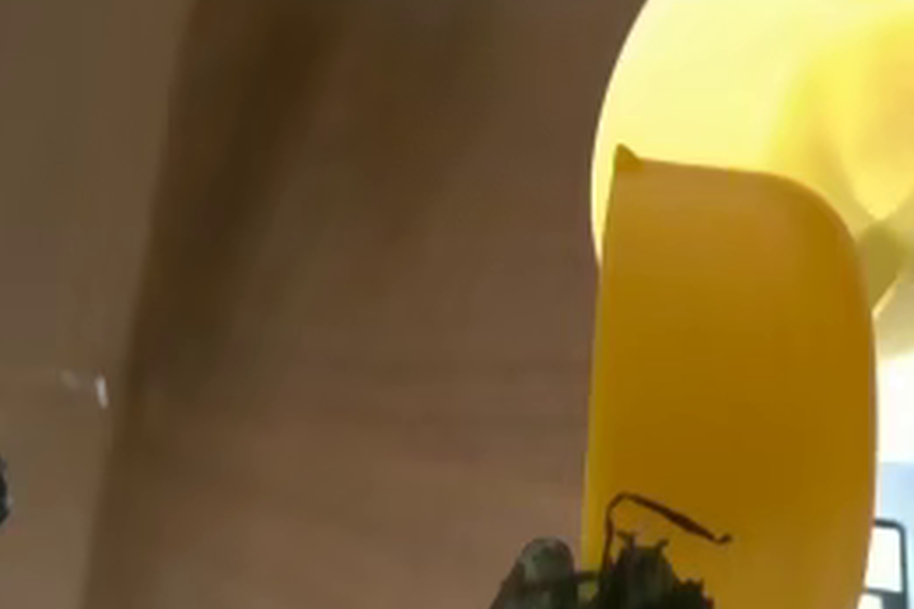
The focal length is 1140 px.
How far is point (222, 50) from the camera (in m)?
0.885
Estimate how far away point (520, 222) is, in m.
0.494
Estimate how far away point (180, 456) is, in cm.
77.5
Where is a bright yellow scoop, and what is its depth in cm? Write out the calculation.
Position in the image: (730, 428)
Edges: (590, 414), (872, 435)
Span in pixels = sqrt((872 - 590)^2 + (435 - 414)^2) = 283 px
Real span ≈ 2.9 cm
Distance from the camera = focal length * real span / span in pixels = 1140 * 2.9 / 283 = 11.7 cm
